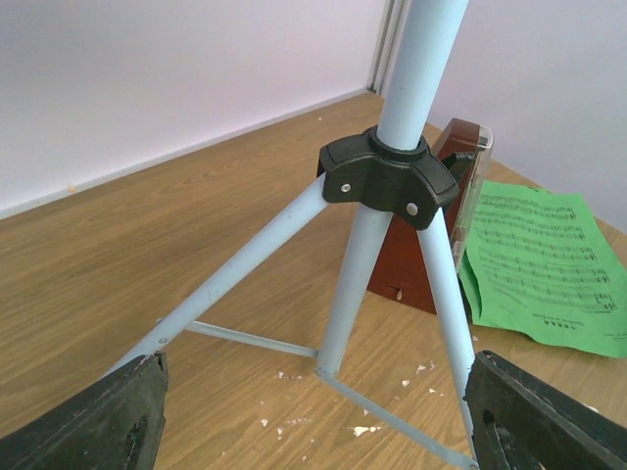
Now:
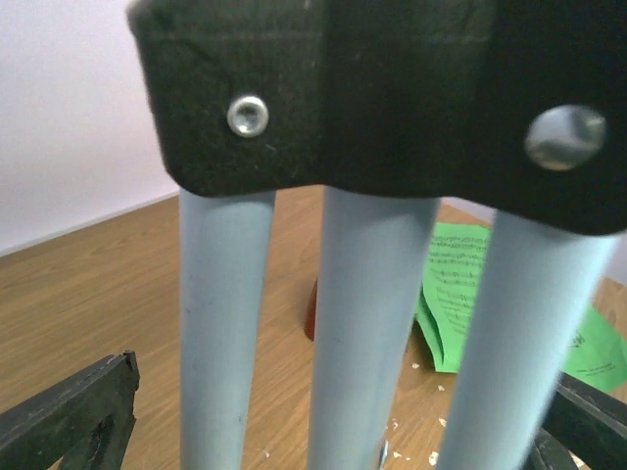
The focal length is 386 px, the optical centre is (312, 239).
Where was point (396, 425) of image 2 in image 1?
[433, 366]
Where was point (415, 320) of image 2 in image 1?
[458, 277]
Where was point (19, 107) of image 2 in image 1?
[97, 49]
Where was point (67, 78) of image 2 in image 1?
[139, 20]
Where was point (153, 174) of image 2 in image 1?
[211, 116]
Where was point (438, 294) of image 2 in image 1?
[480, 252]
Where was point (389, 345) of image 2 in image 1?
moved
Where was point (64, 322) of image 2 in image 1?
[144, 255]
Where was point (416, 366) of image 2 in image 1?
hidden
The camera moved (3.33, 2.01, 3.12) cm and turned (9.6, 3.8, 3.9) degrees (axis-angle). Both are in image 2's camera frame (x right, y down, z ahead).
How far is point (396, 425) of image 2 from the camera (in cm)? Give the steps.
Same point in image 1: (433, 366)
Lens distortion: small
Corrected for the turn = (433, 366) rotated by (-9.6, -3.8, -3.9) degrees = (424, 431)
Disparity in x = 424 - 396 = 28 px
Pixels from centre = 424 - 312 = 112 px
Depth = (focal length * move right - pixels from centre * move ahead) / disparity = (386 * 3.33 - 112 * 3.12) / 28 = (1285.38 - 349.44) / 28 = 935.94 / 28 = 33.4 cm
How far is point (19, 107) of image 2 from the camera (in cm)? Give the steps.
Same point in image 1: (97, 49)
Lens distortion: small
Corrected for the turn = (97, 49) rotated by (-9.6, -3.8, -3.9) degrees = (67, 133)
Disparity in x = 67 - 19 = 48 px
Pixels from centre = 67 - 312 = -245 px
Depth = (focal length * move right - pixels from centre * move ahead) / disparity = (386 * 3.33 - (-245) * 3.12) / 48 = (1285.38 - (-764.4)) / 48 = 2049.78 / 48 = 42.7 cm
